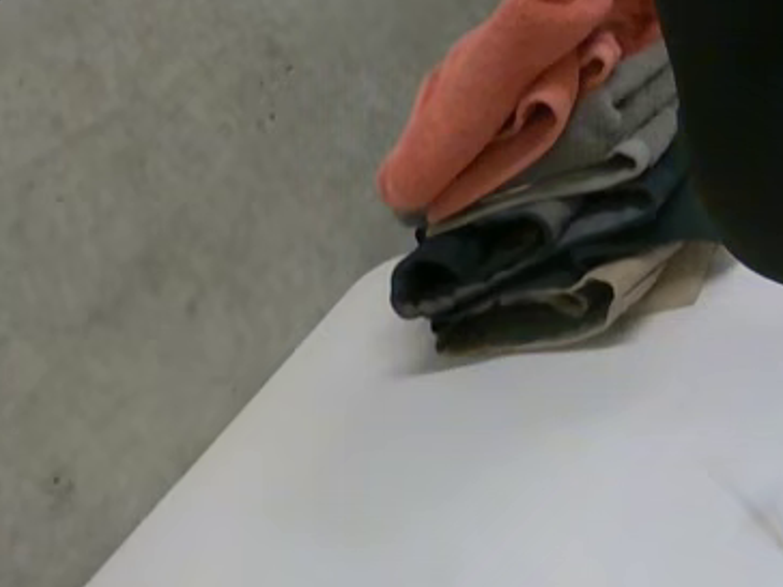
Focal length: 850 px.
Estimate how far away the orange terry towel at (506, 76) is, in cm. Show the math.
Actual size ≈ 8.8 cm
Opposite edges: (465, 35), (560, 129)
Size in the image = √((560 - 465)² + (129 - 35)²) = 134 px
Depth = focal length × actual size / size in the image = 850 × 8.8 / 134 = 55.8 cm
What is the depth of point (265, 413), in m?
0.759
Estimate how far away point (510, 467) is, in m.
0.477
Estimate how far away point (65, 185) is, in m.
0.750
